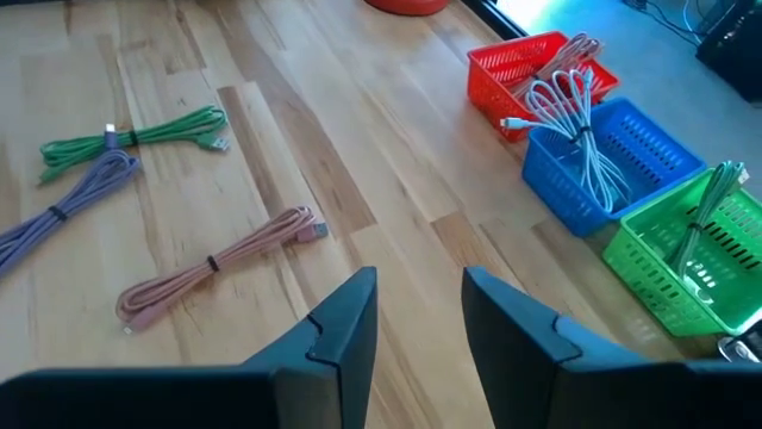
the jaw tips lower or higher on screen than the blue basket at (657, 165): lower
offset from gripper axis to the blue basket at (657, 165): 11.1 inches to the right, 1.5 inches down
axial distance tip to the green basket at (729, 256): 10.0 inches
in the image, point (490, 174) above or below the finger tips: above
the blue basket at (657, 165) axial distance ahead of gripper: 12.4 inches
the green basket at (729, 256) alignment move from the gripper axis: 13.2 inches to the right, 4.7 inches down
